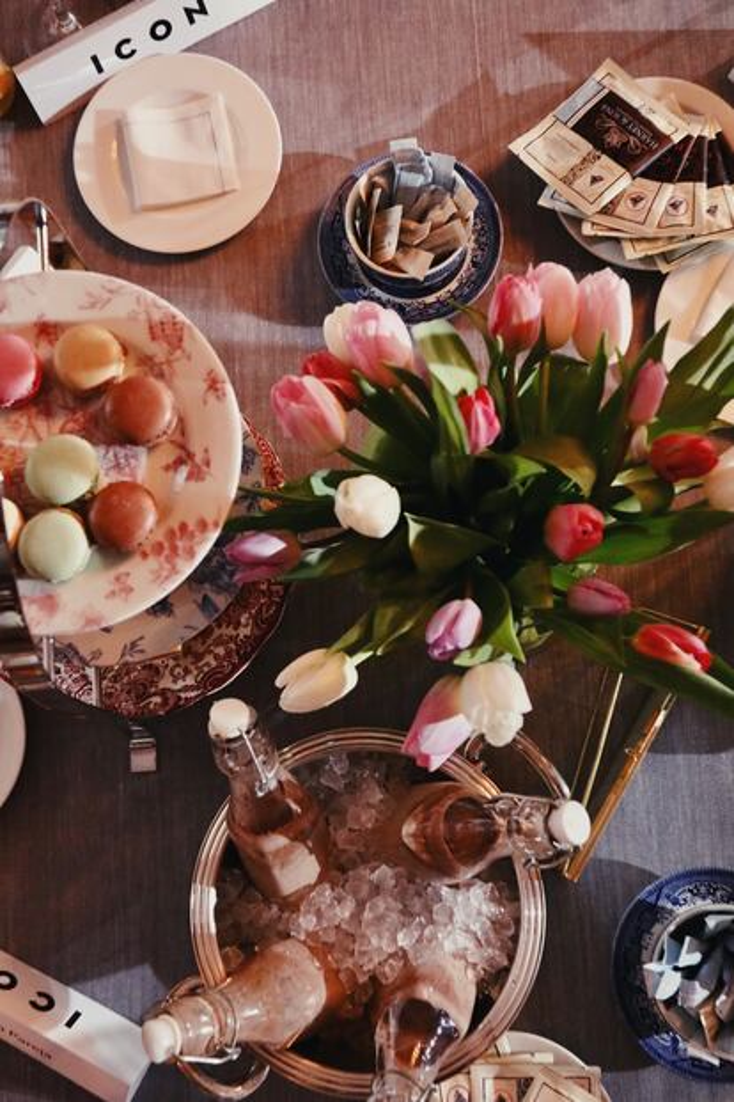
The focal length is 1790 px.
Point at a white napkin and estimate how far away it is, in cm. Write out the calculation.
Location: (179, 151)
Opposite edges: (128, 169), (231, 135)
Apparent size = sqrt((231 - 128)^2 + (169 - 135)^2) = 108 px
Actual size ≈ 8.7 cm
Distance = focal length * actual size / apparent size = 1790 * 8.7 / 108 = 144.2 cm
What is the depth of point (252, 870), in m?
1.264
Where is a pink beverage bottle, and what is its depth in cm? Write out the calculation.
Location: (479, 831)
Opposite edges: (382, 834), (589, 826)
Apparent size = sqrt((589 - 382)^2 + (834 - 826)^2) = 207 px
Actual size ≈ 14.2 cm
Distance = focal length * actual size / apparent size = 1790 * 14.2 / 207 = 122.8 cm
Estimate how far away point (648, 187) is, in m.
1.408
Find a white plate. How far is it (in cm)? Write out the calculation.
Location: (167, 93)
Opposite edges: (82, 192), (273, 114)
Apparent size = sqrt((273 - 82)^2 + (192 - 114)^2) = 206 px
Actual size ≈ 16.7 cm
Distance = focal length * actual size / apparent size = 1790 * 16.7 / 206 = 145.1 cm
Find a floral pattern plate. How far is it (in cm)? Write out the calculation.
Location: (192, 655)
Opposite edges: (107, 708), (281, 478)
Apparent size = sqrt((281 - 107)^2 + (708 - 478)^2) = 288 px
Actual size ≈ 21.6 cm
Distance = focal length * actual size / apparent size = 1790 * 21.6 / 288 = 134.2 cm
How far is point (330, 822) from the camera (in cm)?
128.9
